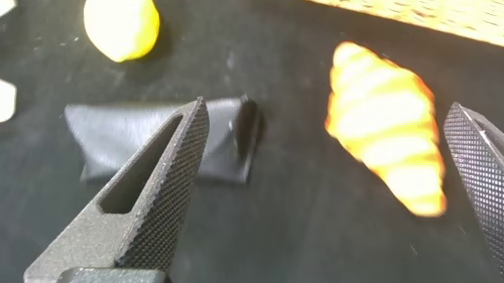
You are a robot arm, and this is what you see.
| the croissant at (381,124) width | 7.6 cm |
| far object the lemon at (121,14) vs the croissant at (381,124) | The lemon |
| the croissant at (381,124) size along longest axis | 12.3 cm |
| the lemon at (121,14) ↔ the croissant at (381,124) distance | 26.0 cm |
